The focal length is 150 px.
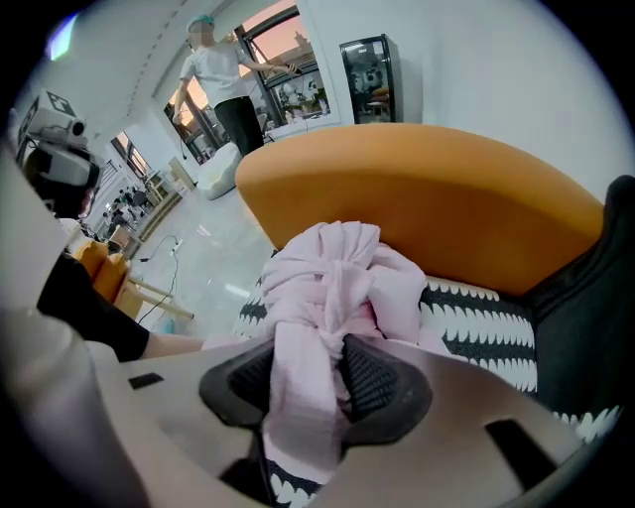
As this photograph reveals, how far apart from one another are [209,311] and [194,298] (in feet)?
0.68

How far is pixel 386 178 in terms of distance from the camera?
0.12 metres

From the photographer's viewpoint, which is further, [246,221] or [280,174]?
[246,221]

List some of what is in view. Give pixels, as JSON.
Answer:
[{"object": "person", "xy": [217, 79]}, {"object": "cloth", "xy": [332, 288]}, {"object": "black garment", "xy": [586, 299]}]

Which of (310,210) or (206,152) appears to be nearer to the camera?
(310,210)

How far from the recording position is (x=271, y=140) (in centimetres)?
181.2

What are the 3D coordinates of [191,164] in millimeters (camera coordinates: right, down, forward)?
(-2834, -2149, 2513)

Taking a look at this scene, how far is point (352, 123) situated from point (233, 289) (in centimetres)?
211.1

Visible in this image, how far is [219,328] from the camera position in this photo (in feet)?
2.11

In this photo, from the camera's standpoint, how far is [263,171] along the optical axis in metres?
0.17

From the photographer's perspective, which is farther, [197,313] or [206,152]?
[206,152]

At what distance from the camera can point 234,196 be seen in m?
1.56

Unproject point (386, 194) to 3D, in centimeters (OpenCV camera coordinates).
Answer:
(6.6, -5.9, 12.6)

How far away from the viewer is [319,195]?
0.520 ft

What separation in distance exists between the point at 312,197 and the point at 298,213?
1.42 inches

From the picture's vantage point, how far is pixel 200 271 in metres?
0.94

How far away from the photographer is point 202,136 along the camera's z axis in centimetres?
212.9

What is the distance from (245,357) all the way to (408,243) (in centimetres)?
18.7
